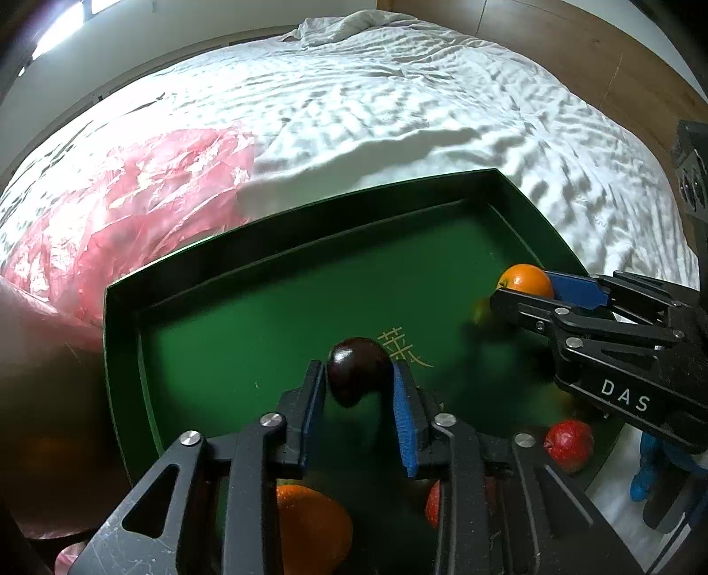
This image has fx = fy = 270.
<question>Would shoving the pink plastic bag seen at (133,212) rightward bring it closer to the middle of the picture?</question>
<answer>Yes</answer>
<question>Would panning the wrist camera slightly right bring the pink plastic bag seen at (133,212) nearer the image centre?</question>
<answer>No</answer>
